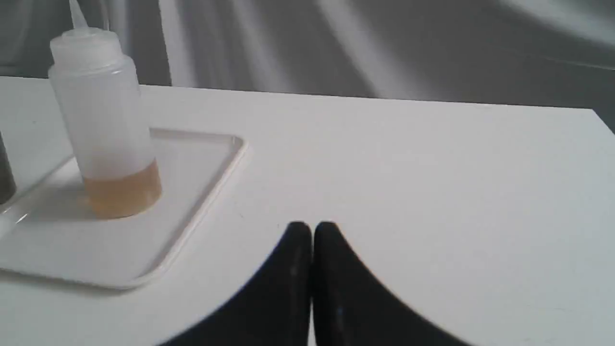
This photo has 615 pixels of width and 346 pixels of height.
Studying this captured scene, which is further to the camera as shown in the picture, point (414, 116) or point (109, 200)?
point (414, 116)

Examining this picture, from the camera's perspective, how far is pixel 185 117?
0.66m

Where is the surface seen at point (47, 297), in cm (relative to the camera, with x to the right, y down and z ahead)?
(-21.2, 10.9, 35.1)

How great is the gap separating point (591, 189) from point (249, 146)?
418 millimetres

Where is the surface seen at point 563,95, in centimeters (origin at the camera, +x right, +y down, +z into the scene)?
(74.5, -19.7, 126.4)

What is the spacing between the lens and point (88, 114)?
1.276 ft

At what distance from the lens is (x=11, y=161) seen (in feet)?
1.78

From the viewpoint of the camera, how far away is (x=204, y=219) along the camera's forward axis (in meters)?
0.44

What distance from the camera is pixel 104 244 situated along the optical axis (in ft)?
1.34

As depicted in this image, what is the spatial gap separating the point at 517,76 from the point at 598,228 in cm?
95.1

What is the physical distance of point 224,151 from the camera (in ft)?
1.86

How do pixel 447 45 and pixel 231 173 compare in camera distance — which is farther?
pixel 447 45

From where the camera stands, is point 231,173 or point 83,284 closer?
point 83,284

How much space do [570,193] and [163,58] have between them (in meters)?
1.41

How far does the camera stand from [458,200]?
47.5cm

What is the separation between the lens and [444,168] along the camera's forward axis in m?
0.53

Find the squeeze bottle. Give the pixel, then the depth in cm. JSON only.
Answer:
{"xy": [107, 120], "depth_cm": 39.7}

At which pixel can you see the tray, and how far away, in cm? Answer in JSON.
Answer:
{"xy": [201, 192], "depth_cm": 48.4}

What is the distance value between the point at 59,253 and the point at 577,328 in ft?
1.45
